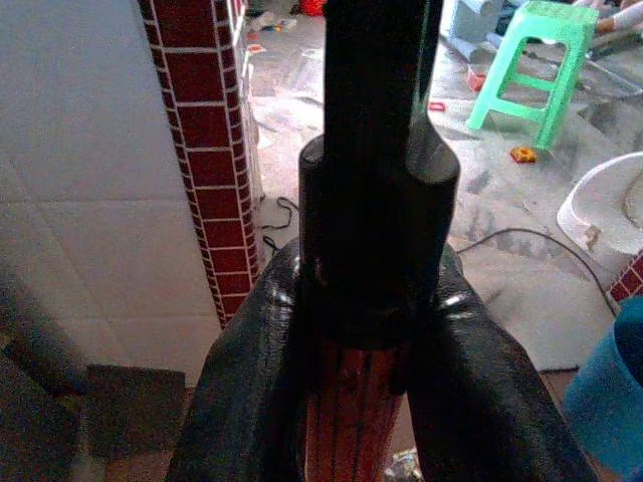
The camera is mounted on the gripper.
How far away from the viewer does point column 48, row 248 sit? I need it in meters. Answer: 0.504
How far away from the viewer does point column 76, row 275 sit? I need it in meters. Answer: 0.543
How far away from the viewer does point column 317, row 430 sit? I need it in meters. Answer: 0.091
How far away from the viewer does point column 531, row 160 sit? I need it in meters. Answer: 1.381
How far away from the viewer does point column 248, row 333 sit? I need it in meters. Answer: 0.063
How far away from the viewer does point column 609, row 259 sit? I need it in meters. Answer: 1.045
